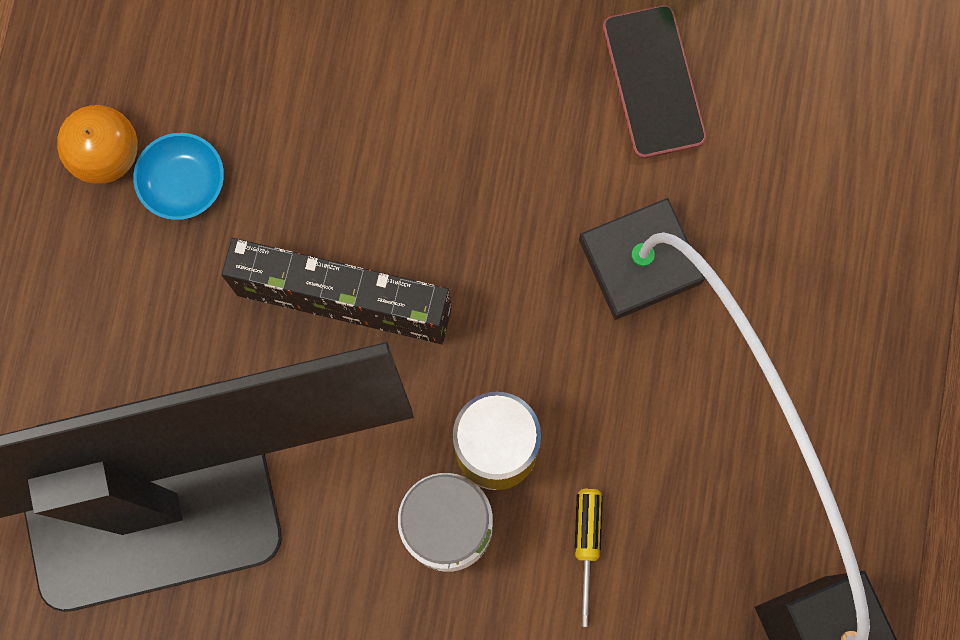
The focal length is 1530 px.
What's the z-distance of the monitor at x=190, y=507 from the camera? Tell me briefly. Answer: Seen from the camera, the monitor at x=190, y=507 lies at a depth of 137 cm.
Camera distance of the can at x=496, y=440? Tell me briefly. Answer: From the lens, the can at x=496, y=440 is about 128 cm away.
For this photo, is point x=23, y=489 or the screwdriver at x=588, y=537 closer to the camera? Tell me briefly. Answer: From the camera's viewpoint, the closer of point x=23, y=489 and the screwdriver at x=588, y=537 is point x=23, y=489.
